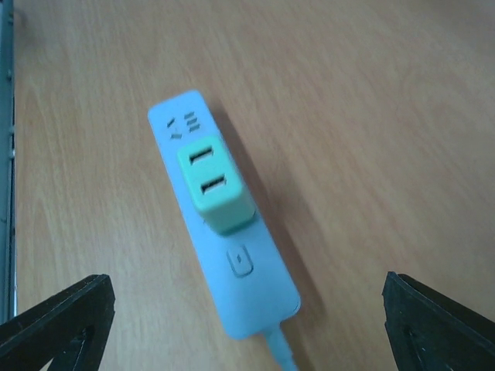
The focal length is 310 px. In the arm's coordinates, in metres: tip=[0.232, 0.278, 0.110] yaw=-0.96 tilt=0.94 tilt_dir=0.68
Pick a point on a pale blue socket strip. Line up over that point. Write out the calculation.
Pale blue socket strip: pixel (247, 286)
Going straight down, the gripper lands at: (260, 311)
Gap right in the image ≈ -0.007 m
Gap up in the image ≈ 0.013 m
Image right, in the arm's axes = (cos(yaw), sin(yaw)) = (cos(-0.96), sin(-0.96)) = (0.574, -0.819)
Image up, in the arm's axes = (-sin(yaw), cos(yaw)) = (0.819, 0.574)
Move = gap right * image right + gap up * image up = -0.007 * (0.574, -0.819) + 0.013 * (0.819, 0.574) = (0.007, 0.013) m
New position = tip + move = (0.232, 0.278) + (0.007, 0.013) = (0.239, 0.291) m
Length of the move = sqrt(0.007^2 + 0.013^2) = 0.015 m
Lined up before the move (within 0.02 m)? 0.015 < 0.02, so yes
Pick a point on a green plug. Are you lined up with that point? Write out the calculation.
Green plug: pixel (217, 188)
Going straight down, the gripper lands at: (260, 311)
Gap right in the image ≈ -0.017 m
Gap up in the image ≈ 0.049 m
Image right, in the arm's axes = (cos(yaw), sin(yaw)) = (cos(-0.96), sin(-0.96)) = (0.574, -0.819)
Image up, in the arm's axes = (-sin(yaw), cos(yaw)) = (0.819, 0.574)
Move = gap right * image right + gap up * image up = -0.017 * (0.574, -0.819) + 0.049 * (0.819, 0.574) = (0.030, 0.042) m
New position = tip + move = (0.232, 0.278) + (0.030, 0.042) = (0.262, 0.320) m
Length of the move = sqrt(0.030^2 + 0.042^2) = 0.052 m
Lined up (within 0.02 m)? 0.052 >= 0.02, so no
